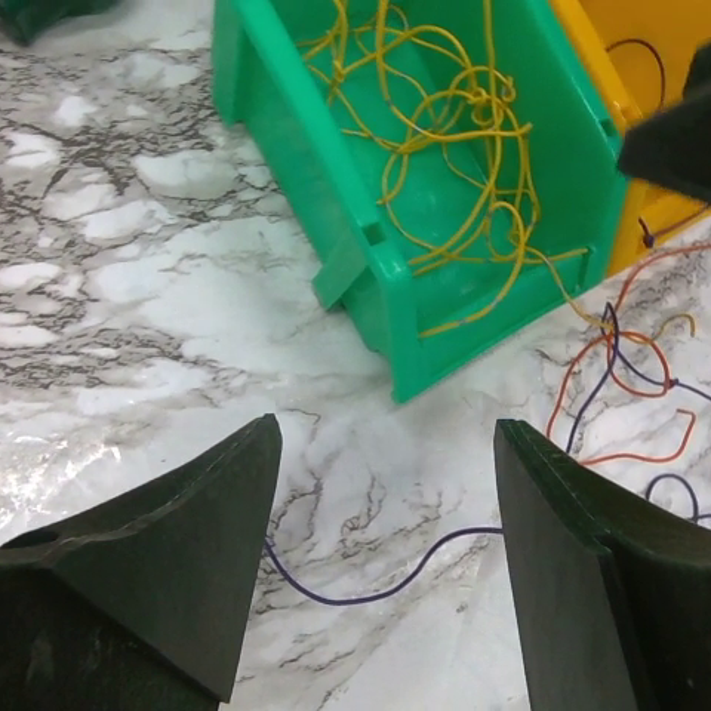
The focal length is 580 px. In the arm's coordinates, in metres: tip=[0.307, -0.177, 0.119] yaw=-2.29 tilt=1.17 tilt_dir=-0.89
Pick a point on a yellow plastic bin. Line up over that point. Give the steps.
Yellow plastic bin: pixel (637, 45)
Where the gripper would land: (307, 467)
Offset right in the image ≈ 0.155 m
Offset up in the image ≈ 0.225 m
Image right, in the arm's axes = (cos(yaw), sin(yaw)) = (cos(-2.29), sin(-2.29)) = (-0.659, -0.752)
Image up, in the arm's axes = (-sin(yaw), cos(yaw)) = (0.752, -0.659)
Move = offset right × image right + offset up × image up = 0.155 × (-0.659, -0.752) + 0.225 × (0.752, -0.659) = (0.067, -0.265) m
Goal = tip + move = (0.307, -0.177) + (0.067, -0.265) = (0.374, -0.442) m
Length of the move = √(0.067² + (-0.265)²) = 0.273 m
Lined up already (within 0.02 m)? 0.273 ≥ 0.02, so no
